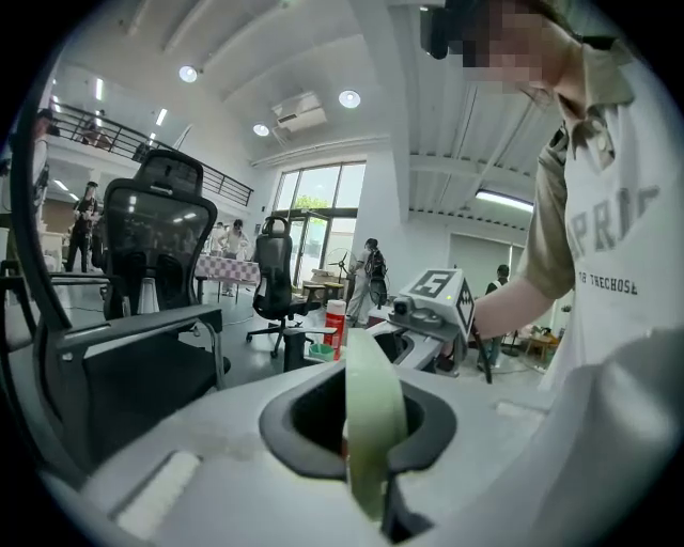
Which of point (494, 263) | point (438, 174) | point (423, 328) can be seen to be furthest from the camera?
point (494, 263)

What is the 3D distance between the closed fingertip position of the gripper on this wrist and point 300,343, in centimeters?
21.3

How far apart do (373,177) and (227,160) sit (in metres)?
5.002

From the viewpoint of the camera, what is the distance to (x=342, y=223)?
15.155 ft

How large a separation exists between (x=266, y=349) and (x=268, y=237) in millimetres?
1010

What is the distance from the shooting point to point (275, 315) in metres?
1.253

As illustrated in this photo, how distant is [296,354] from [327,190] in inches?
213.35

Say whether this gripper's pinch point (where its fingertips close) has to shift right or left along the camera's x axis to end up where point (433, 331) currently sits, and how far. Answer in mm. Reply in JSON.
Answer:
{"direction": "right", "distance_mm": 86}

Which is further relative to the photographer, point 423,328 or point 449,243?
point 449,243

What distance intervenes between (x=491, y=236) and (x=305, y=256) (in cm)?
516.1

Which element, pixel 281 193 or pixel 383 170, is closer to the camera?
pixel 383 170

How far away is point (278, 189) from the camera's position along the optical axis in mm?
5284

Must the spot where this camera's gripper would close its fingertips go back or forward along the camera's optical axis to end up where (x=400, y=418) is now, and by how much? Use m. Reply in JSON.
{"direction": "back", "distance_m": 0.053}

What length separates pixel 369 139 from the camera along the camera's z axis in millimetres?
3609

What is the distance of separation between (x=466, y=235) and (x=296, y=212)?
5.009 meters

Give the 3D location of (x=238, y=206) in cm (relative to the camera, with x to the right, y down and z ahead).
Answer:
(-391.8, -259.2, 488.7)

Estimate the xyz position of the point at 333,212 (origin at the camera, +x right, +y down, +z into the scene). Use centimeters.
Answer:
(-41.5, -200.8, 464.2)

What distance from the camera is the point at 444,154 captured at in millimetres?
1692

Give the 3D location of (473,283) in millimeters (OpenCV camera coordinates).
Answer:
(2911, 118, 3176)

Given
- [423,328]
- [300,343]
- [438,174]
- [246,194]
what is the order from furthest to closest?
[246,194] > [438,174] > [300,343] > [423,328]

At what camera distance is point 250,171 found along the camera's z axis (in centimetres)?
495.5

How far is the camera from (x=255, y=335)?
152.9 centimetres

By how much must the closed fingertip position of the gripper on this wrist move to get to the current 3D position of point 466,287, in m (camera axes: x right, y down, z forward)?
(0.139, -0.042, 0.064)

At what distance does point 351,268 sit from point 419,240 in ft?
5.915

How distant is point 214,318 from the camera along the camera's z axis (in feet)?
1.020

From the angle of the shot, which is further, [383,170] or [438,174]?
[383,170]

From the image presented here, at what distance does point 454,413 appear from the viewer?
4.6 cm
